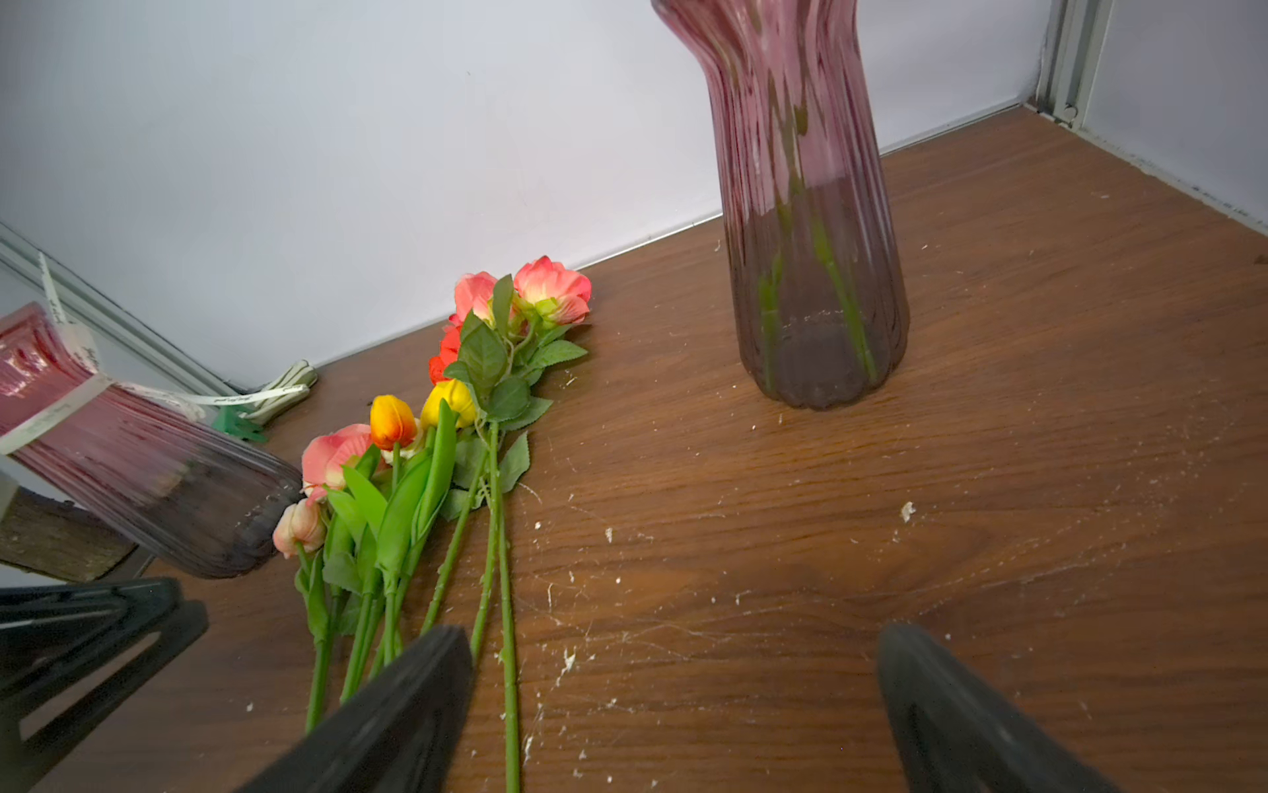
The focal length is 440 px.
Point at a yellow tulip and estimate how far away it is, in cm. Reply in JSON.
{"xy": [393, 427], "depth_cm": 36.8}
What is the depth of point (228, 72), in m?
0.449
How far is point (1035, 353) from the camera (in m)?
0.249
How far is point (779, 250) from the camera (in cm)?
22.1
